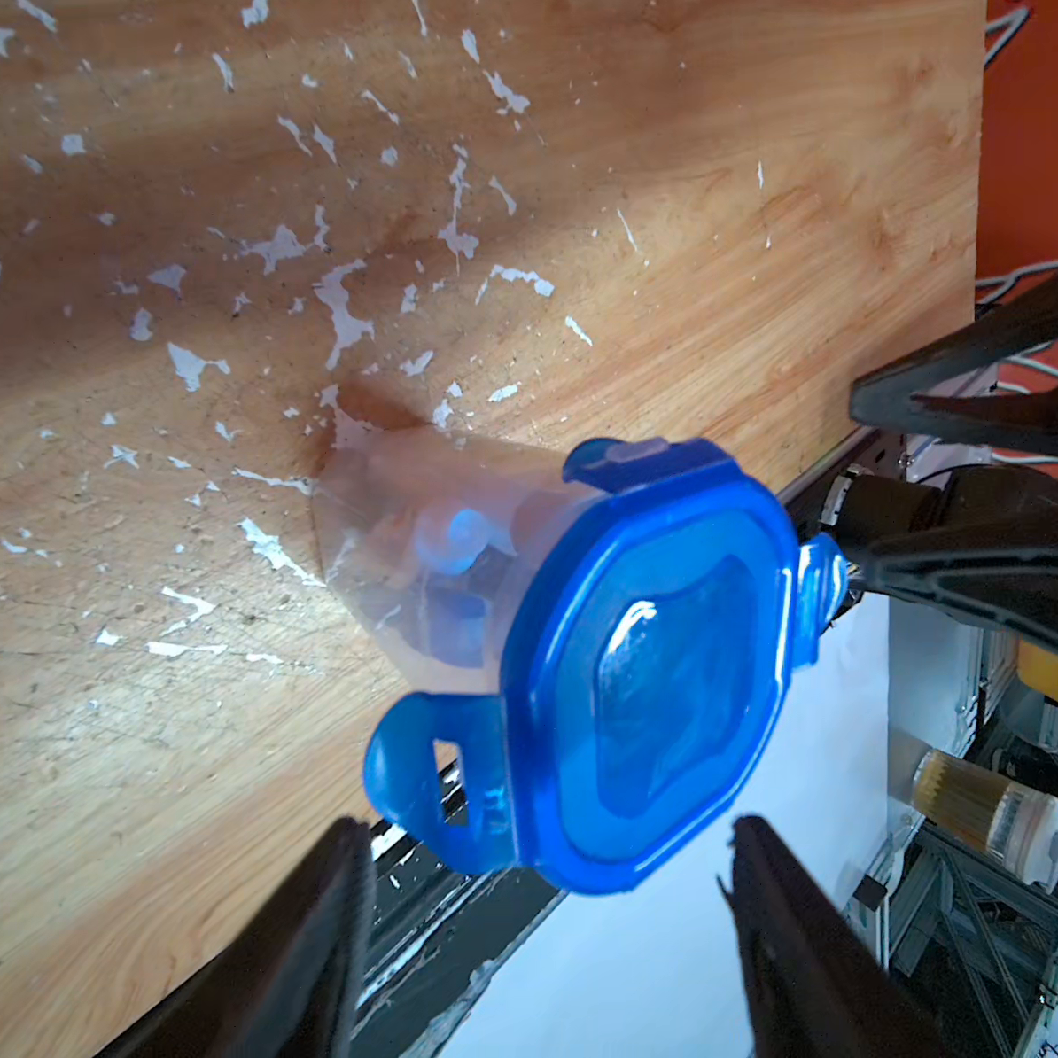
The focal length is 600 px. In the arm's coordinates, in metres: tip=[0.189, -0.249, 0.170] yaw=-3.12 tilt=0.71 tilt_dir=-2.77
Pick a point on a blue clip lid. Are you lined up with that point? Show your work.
Blue clip lid: pixel (680, 602)
Spot straight below the gripper: (533, 828)
Offset right in the image ≈ 0.035 m
Offset up in the image ≈ 0.028 m
Image right, in the arm's axes = (cos(yaw), sin(yaw)) = (cos(-3.12), sin(-3.12)) = (-1.000, -0.022)
Image up, in the arm's axes = (-sin(yaw), cos(yaw)) = (0.022, -1.000)
Move = offset right * image right + offset up * image up = 0.035 * (-1.000, -0.022) + 0.028 * (0.022, -1.000) = (-0.034, -0.029) m
New position = tip + move = (0.189, -0.249) + (-0.034, -0.029) = (0.155, -0.278) m
Length of the move = sqrt((-0.034)^2 + (-0.029)^2) = 0.045 m
Lined up (within 0.02 m)? 0.045 >= 0.02, so no
